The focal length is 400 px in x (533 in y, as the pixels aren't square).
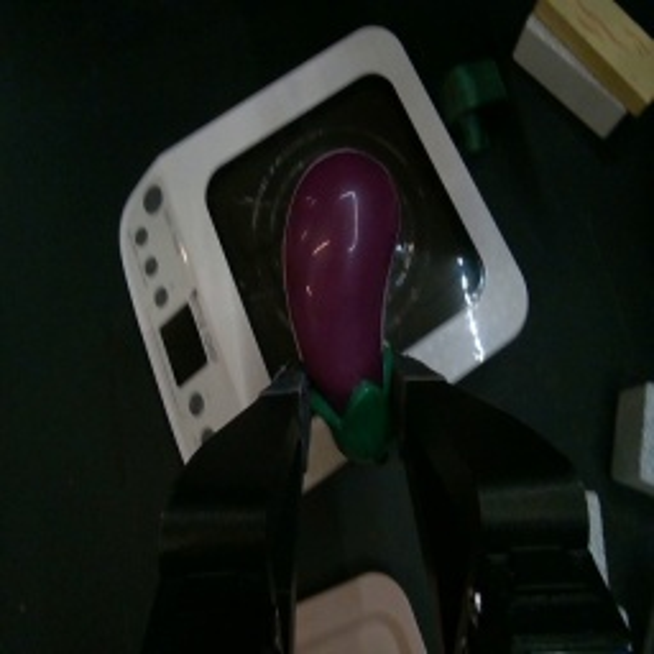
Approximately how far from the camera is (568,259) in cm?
24.3

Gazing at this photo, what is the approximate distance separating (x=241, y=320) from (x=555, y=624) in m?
0.170

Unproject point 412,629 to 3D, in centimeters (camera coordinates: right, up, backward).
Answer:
(4.2, -11.4, -19.9)

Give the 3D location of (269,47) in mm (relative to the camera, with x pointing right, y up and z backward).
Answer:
(-42, 147, -282)

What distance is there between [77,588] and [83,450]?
0.054 m

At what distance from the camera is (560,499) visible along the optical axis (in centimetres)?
7.1

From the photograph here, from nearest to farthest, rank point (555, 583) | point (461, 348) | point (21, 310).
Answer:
point (555, 583)
point (461, 348)
point (21, 310)

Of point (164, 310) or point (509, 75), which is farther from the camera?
point (509, 75)

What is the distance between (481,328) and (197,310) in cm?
14.6

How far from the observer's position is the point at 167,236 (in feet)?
0.723

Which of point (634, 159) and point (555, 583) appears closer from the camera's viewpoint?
point (555, 583)

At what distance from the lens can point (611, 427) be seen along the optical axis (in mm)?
222

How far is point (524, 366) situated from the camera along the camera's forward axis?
9.04 inches

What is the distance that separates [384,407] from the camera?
129mm

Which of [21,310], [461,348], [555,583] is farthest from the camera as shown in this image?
[21,310]

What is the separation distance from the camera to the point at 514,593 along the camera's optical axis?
0.067m

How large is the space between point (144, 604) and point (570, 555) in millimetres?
213

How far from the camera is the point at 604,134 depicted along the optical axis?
0.840 ft

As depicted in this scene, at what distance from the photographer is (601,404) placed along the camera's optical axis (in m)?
0.224

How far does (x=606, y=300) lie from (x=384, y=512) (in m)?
0.163

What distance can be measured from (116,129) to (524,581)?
301mm

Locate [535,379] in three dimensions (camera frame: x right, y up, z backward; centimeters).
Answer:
(11.8, -2.3, -22.8)
